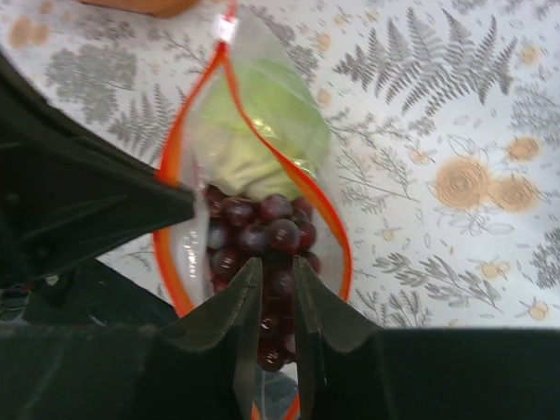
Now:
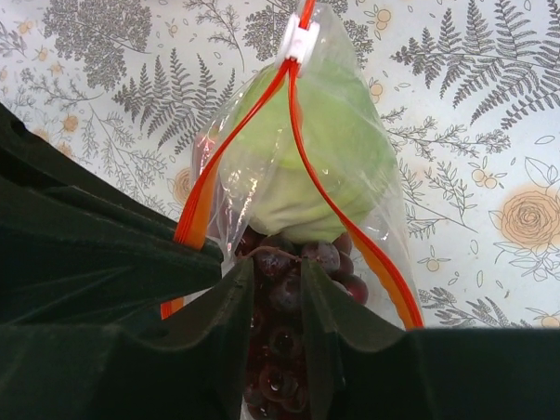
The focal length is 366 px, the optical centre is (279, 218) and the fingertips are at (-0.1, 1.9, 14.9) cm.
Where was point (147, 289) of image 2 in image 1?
[138, 218]
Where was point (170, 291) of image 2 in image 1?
[156, 221]
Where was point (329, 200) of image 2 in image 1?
[274, 153]
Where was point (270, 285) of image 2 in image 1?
[237, 230]
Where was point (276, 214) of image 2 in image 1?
[237, 173]
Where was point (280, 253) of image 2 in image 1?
[243, 203]
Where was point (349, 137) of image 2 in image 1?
[287, 109]
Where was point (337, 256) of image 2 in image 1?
[289, 204]
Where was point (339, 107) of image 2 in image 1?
[275, 85]
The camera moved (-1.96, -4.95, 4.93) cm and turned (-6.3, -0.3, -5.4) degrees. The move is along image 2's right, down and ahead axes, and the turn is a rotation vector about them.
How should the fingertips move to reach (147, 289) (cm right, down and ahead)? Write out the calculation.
Match in image 1: (138, 218)
Lens distortion: small
With the camera's turn undone = (138, 218) rotated by (6.3, 0.3, 5.4) degrees = (142, 164)
Disparity in y = 164 - 289 = -125 px
Pixels from centre = 164 - 218 = -54 px
Depth = (focal length * move down - pixels from centre * move ahead) / disparity = (366 * (-4.95) - (-54) * 4.93) / (-125) = (-1811.7 - (-266.22)) / (-125) = -1545.48 / (-125) = 12.4 cm
Right of the camera = (x - centre x) * depth / focal length = (147 - 279) * 12.4 / 366 = -4.5 cm
Down from the camera = (y - centre y) * depth / focal length = (289 - 218) * 12.4 / 366 = 2.4 cm
Offset = (right, down, depth) - fingertips = (-4.5, 2.4, 12.4) - (-0.1, 1.9, 14.9) = (-4.4, 0.5, -2.5) cm
Between the fingers? maybe
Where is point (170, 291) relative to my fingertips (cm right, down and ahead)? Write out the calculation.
Match in image 1: (156, 221)
Lens distortion: small
With the camera's turn undone = (156, 221) rotated by (6.3, 0.3, 5.4) degrees = (159, 169)
Disparity in y = 169 - 291 = -122 px
Pixels from centre = 169 - 218 = -49 px
Depth = (focal length * move down - pixels from centre * move ahead) / disparity = (366 * (-4.95) - (-49) * 4.93) / (-122) = (-1811.7 - (-241.57)) / (-122) = -1570.13 / (-122) = 12.9 cm
Right of the camera = (x - centre x) * depth / focal length = (170 - 279) * 12.9 / 366 = -3.8 cm
Down from the camera = (y - centre y) * depth / focal length = (291 - 218) * 12.9 / 366 = 2.6 cm
Offset = (right, down, depth) - fingertips = (-3.8, 2.6, 12.9) - (-0.1, 1.9, 14.9) = (-3.7, 0.7, -2.0) cm
Between the fingers? maybe
